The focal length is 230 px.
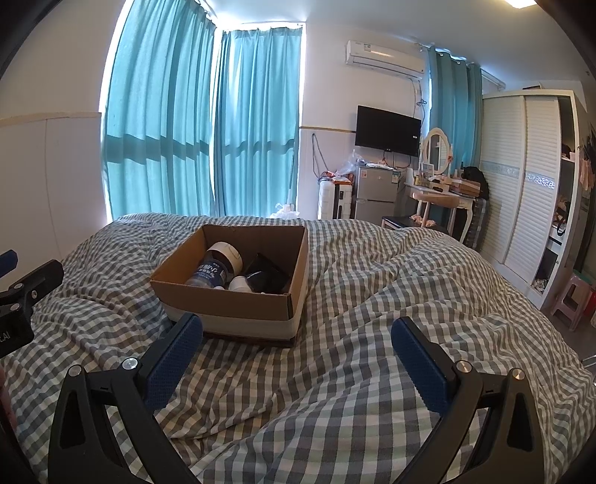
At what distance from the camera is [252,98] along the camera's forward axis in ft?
6.659

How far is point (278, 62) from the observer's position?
6.099ft

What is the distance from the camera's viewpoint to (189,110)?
1489mm

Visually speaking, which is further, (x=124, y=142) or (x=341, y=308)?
(x=124, y=142)

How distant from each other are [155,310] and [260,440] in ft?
1.065

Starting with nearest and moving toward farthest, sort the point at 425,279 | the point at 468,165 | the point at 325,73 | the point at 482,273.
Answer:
1. the point at 425,279
2. the point at 482,273
3. the point at 325,73
4. the point at 468,165

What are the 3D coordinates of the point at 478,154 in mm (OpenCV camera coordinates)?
(2215, -1177, 2004)

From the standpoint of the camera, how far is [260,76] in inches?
75.79

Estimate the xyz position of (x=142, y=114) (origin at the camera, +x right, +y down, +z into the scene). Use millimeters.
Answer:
(-939, -819, 967)

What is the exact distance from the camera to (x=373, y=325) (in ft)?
0.885

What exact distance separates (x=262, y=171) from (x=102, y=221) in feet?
5.994

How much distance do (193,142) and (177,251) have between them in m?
1.765

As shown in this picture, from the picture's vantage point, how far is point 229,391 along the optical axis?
23.8 centimetres

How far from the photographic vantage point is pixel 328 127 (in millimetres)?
2094

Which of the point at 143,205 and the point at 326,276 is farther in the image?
the point at 143,205

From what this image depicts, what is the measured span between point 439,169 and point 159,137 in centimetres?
267.2

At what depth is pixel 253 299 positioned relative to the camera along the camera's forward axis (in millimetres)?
272

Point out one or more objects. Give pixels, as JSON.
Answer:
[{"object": "pink stool", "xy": [574, 298]}]
